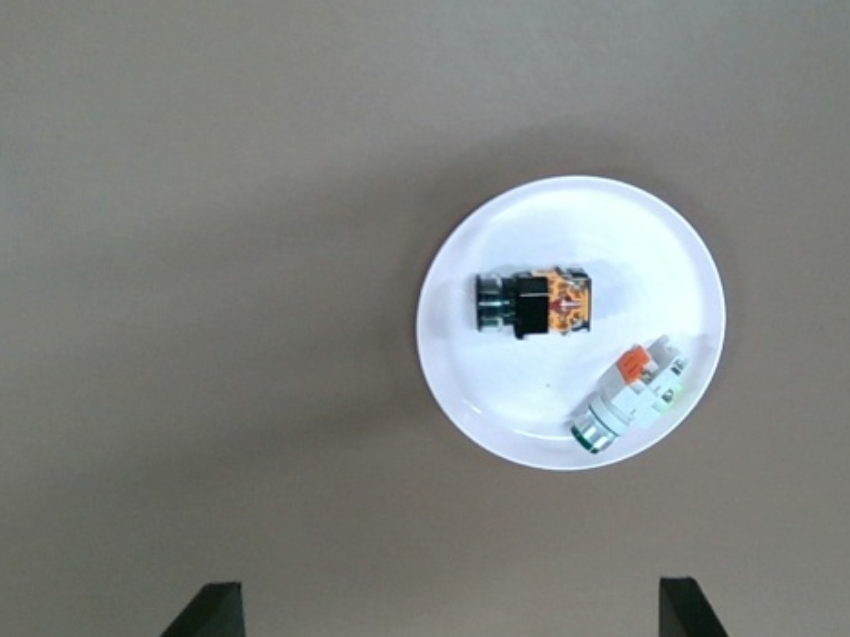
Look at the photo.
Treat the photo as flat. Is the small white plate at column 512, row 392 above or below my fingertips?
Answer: above
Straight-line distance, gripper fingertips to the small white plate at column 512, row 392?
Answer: 28.8 centimetres
